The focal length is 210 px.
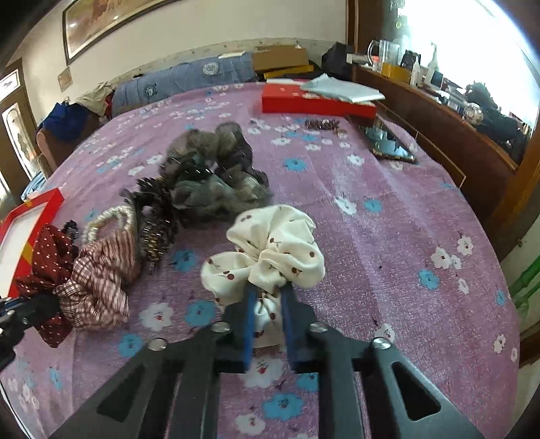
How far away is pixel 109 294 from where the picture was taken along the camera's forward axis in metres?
0.11

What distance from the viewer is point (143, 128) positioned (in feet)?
1.25

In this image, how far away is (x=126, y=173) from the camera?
0.840 feet

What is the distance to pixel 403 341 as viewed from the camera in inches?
4.21

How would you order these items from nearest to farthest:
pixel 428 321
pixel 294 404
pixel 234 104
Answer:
pixel 294 404 < pixel 428 321 < pixel 234 104

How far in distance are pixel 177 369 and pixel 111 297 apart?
3.49 inches

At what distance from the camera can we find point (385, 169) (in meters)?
0.23

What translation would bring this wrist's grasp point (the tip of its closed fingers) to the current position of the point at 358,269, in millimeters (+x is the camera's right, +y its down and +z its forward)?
(69, -8, 17)

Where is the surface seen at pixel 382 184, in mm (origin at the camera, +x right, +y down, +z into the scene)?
(134, -56, 209)

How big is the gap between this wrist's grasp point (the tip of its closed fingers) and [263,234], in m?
0.04

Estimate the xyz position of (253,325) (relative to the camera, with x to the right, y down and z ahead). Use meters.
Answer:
(-0.006, 0.040, 0.084)

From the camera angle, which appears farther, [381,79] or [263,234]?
[381,79]

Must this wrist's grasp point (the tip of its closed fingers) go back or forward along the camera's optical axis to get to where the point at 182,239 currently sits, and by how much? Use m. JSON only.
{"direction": "forward", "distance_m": 0.043}

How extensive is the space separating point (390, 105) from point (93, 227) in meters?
0.82

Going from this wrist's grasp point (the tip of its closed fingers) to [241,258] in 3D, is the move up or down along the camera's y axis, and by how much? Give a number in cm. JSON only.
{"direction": "up", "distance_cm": 2.0}

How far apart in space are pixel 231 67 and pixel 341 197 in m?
1.57

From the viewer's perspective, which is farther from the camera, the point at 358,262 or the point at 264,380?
the point at 358,262

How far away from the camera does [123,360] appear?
0.10 metres

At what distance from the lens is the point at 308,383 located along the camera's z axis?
0.10 m

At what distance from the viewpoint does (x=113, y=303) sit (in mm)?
109

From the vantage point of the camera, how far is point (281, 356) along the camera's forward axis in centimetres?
11.1

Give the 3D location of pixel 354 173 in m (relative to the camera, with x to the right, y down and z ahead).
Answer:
(0.104, -0.070, 0.222)

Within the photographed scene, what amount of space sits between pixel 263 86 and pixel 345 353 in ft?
2.12

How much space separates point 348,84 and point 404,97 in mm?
197

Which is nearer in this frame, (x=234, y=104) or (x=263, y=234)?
(x=263, y=234)

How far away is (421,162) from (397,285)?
0.737 feet

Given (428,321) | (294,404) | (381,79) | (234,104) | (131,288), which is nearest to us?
(294,404)
